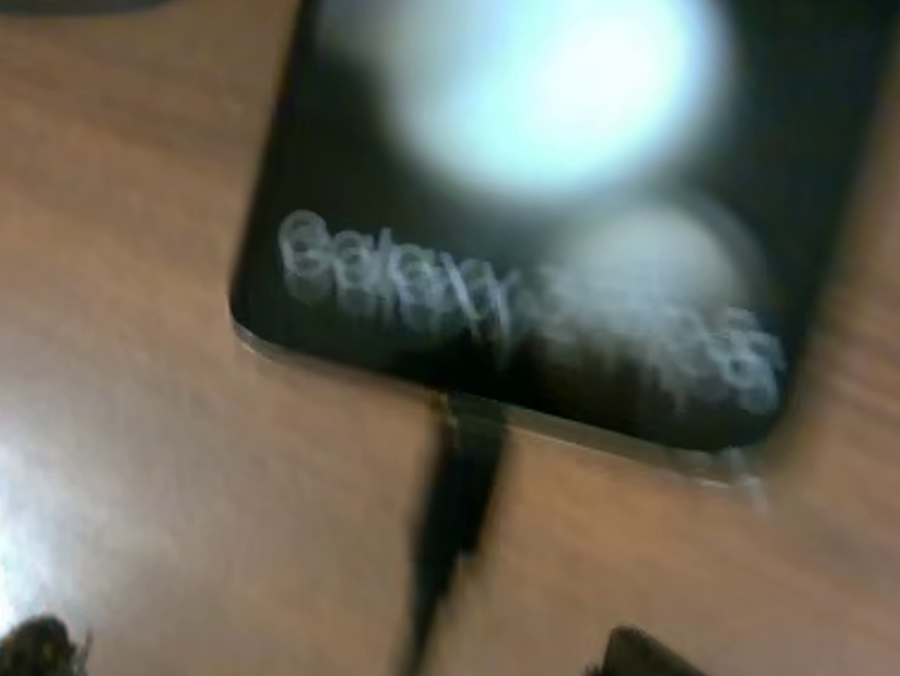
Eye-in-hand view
<question>Tell me which way, left or right, the TCP should go for the phone at column 577, row 120.</question>
<answer>right</answer>
<question>In the wrist cam view, is the phone at column 577, row 120 up or down from where the gripper points, and by how much?</question>
<answer>up by 60 millimetres</answer>
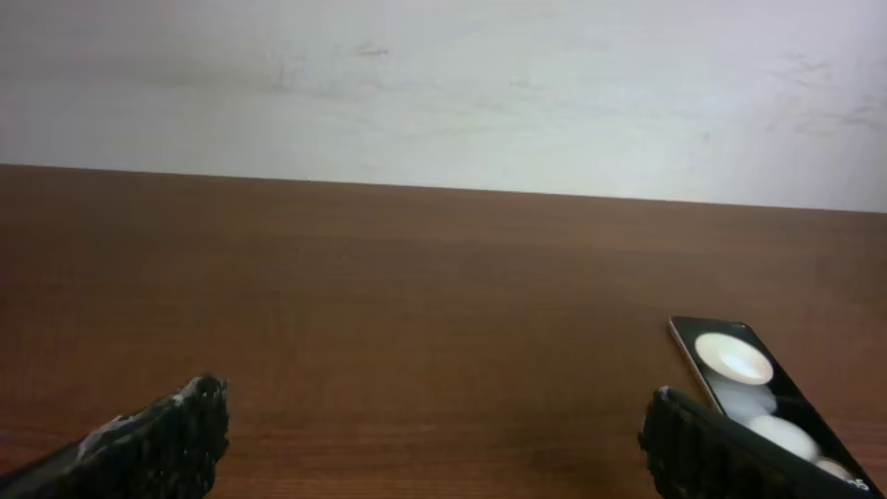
<question>Tell me which way, left or right, the TCP should go for the phone at column 756, row 395.</question>
<answer>right</answer>
